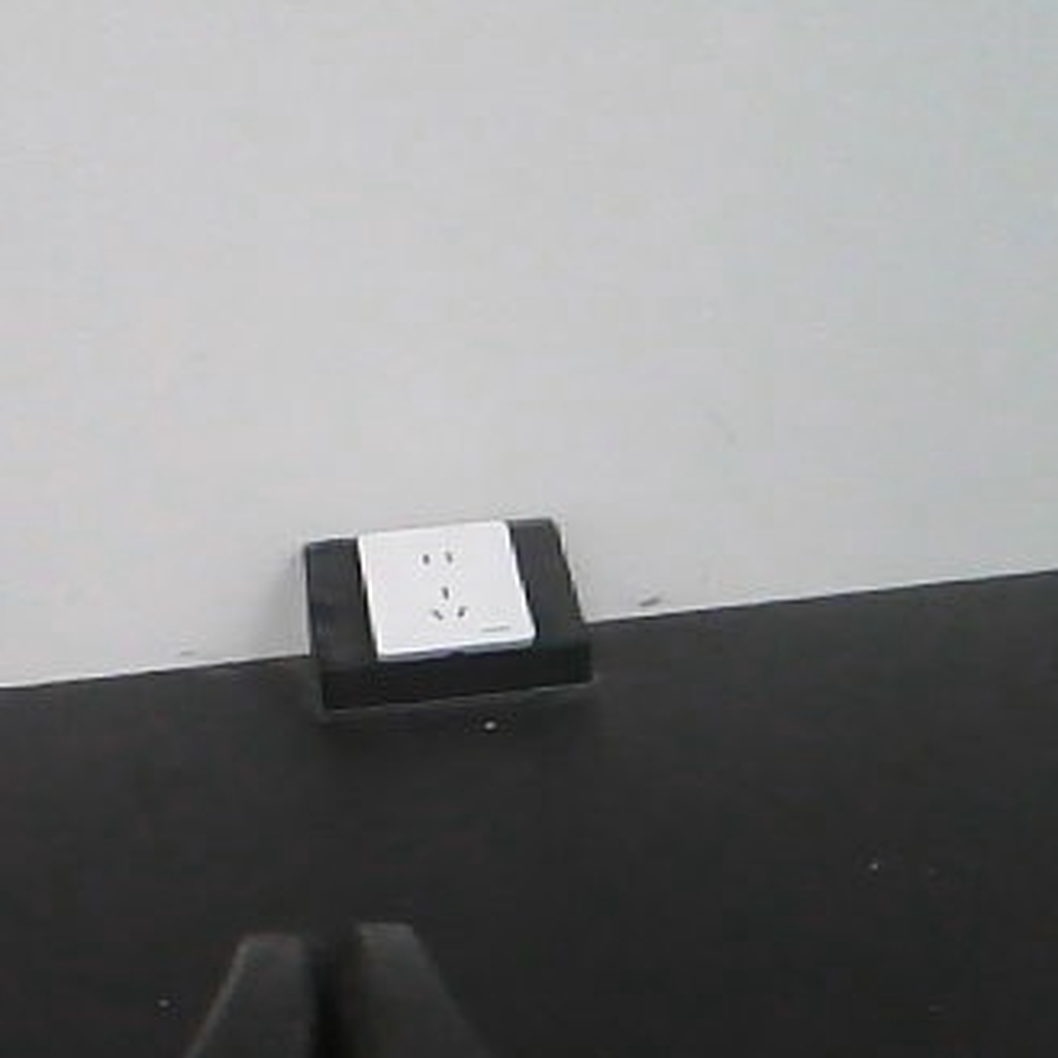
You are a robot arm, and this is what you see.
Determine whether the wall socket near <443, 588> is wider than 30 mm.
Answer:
yes
